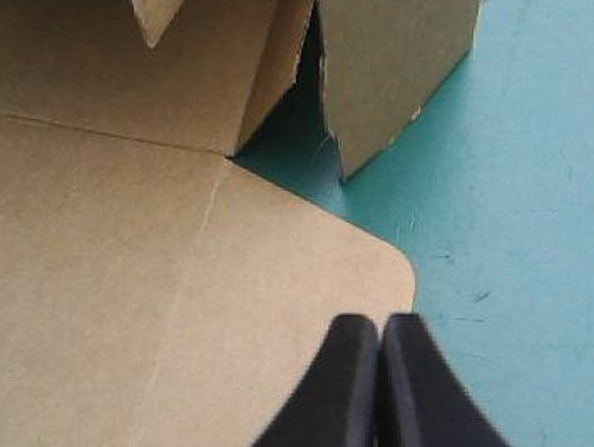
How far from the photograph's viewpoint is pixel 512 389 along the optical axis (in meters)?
0.339

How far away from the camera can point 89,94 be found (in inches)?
15.78

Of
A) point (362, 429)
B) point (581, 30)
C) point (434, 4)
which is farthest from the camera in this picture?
point (581, 30)

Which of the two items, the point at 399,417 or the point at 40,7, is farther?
the point at 40,7

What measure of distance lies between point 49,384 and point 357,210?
0.146 meters

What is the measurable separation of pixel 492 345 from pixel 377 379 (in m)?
0.259

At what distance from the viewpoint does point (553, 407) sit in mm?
336

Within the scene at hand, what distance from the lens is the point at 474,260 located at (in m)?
0.360

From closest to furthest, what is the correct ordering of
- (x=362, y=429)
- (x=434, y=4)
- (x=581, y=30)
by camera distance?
1. (x=362, y=429)
2. (x=434, y=4)
3. (x=581, y=30)

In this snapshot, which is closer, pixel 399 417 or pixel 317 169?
pixel 399 417

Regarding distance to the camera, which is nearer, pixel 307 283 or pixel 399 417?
pixel 399 417

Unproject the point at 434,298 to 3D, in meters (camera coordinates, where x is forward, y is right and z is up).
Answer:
(0.356, 0.059, -0.032)

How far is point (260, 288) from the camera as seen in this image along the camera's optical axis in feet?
1.185

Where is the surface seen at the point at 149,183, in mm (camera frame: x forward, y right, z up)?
(383, -67, 19)

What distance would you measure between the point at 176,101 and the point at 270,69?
5.2 cm

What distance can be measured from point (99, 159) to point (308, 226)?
0.102 meters

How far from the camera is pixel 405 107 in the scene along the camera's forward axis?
0.368 meters

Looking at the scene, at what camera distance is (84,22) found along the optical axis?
0.416m

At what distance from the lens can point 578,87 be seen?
1.268 ft

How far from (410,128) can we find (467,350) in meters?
0.107

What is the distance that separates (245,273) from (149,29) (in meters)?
0.117

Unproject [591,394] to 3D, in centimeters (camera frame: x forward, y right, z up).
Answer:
(33.7, 12.0, -7.0)

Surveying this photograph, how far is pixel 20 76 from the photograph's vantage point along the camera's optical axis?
0.407m
